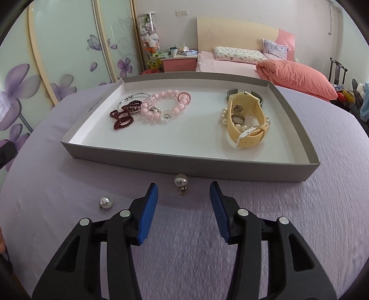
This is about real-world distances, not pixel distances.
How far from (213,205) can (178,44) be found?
2206mm

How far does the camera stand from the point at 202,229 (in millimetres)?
108

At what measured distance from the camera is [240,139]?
5.62 inches

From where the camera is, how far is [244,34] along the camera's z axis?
1.325 meters

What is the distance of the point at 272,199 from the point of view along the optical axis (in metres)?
0.117

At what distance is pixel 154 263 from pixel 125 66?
1962mm

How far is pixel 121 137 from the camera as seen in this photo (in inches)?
7.45

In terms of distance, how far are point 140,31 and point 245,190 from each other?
219.9 centimetres

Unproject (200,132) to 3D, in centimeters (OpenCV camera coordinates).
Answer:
(2.0, -2.1, 18.3)

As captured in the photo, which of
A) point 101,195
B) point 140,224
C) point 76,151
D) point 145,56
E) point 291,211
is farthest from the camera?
point 145,56

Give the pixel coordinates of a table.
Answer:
(323,219)

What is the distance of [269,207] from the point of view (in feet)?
0.368

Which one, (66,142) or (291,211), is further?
(66,142)

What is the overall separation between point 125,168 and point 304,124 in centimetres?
29.6

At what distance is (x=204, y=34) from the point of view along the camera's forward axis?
1.452 metres

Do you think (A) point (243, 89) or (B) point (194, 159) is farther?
(A) point (243, 89)

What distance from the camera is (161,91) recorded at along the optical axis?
0.266 m

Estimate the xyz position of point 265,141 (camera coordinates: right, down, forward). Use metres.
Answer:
(0.106, -0.011, 0.165)
